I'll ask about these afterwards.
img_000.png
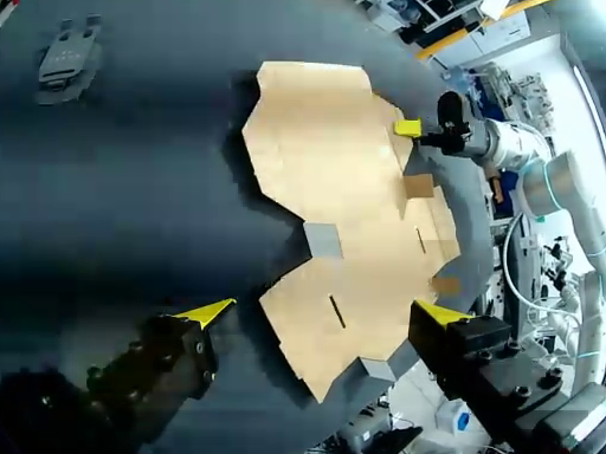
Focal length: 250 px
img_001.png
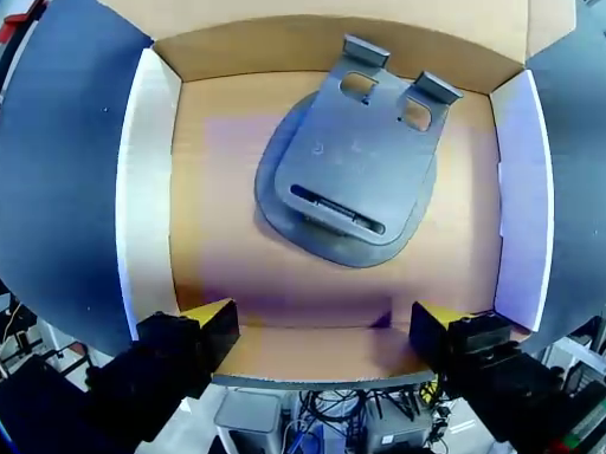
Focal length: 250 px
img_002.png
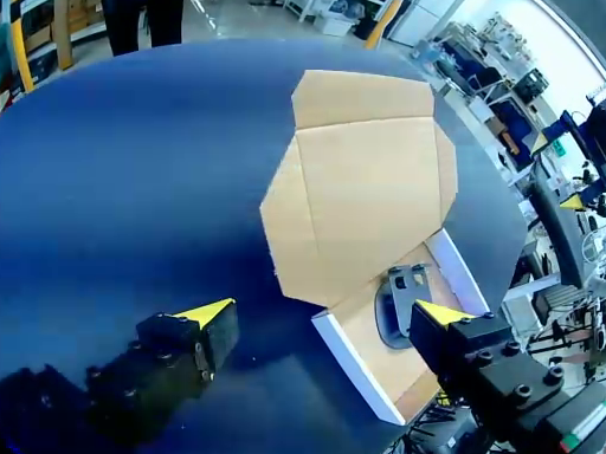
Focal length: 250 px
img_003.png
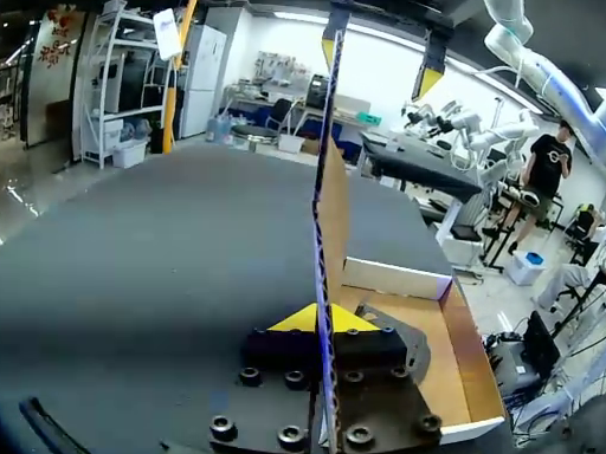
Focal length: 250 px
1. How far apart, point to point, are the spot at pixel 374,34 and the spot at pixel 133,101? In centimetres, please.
418.7 centimeters
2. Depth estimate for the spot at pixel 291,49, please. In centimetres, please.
401.1 centimeters
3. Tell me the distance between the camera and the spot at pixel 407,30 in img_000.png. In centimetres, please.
231.8 centimeters
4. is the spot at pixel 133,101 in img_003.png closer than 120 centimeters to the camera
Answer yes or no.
No
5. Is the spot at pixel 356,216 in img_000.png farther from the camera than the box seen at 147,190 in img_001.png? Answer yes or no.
Yes
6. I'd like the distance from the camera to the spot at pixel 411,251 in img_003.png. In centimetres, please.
38.5 centimeters
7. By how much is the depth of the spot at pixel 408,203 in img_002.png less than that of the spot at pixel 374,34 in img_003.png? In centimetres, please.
328.0 centimeters
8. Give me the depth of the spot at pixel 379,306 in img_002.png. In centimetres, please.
25.1 centimeters
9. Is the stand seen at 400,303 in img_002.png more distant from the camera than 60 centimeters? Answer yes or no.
No
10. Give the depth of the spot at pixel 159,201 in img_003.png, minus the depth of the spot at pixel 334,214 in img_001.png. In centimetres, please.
27.4 centimeters
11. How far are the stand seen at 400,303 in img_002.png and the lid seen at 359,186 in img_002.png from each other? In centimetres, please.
13.6 centimeters
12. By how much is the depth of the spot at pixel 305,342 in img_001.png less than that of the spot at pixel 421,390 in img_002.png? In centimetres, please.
9.5 centimeters
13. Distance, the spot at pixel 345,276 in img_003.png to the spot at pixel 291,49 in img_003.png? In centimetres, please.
515.2 centimeters
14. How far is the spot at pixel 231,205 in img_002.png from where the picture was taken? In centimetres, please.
24.7 centimeters
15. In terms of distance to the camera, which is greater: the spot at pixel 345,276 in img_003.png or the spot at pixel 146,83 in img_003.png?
The spot at pixel 146,83 in img_003.png
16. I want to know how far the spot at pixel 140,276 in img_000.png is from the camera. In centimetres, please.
16.3 centimeters
